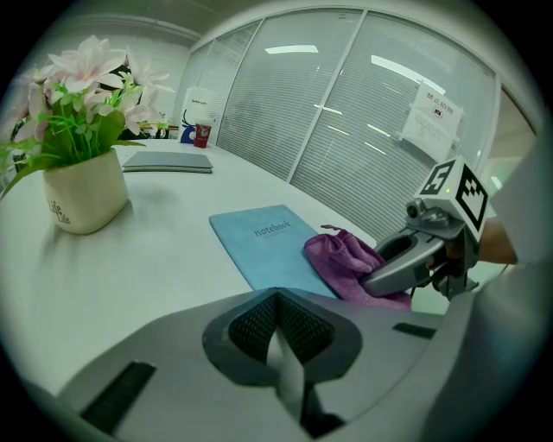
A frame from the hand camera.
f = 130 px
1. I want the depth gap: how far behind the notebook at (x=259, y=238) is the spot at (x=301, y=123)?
0.642 m.
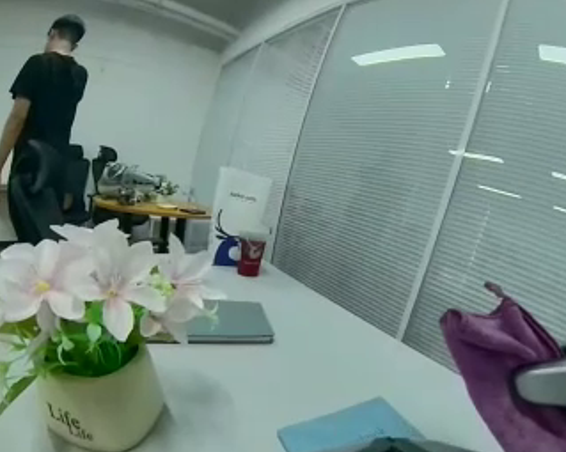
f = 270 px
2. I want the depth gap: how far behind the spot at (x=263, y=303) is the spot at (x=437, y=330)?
0.243 m.
